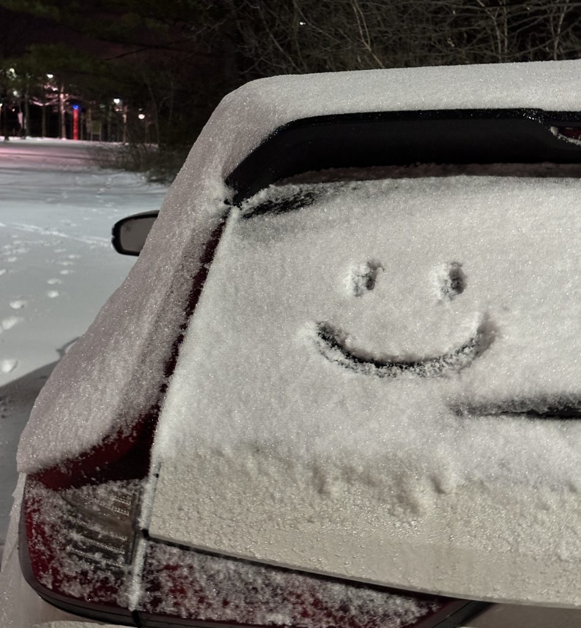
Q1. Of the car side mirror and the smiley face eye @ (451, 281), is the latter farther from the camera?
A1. no

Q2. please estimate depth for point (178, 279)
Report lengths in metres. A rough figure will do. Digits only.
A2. 1.8

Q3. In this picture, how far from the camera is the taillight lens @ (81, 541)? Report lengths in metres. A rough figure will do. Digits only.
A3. 1.7

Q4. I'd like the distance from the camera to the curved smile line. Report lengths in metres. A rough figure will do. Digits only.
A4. 1.6

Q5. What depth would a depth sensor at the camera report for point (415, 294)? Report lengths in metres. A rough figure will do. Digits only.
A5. 1.6

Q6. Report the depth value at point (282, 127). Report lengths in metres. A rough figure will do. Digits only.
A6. 1.8

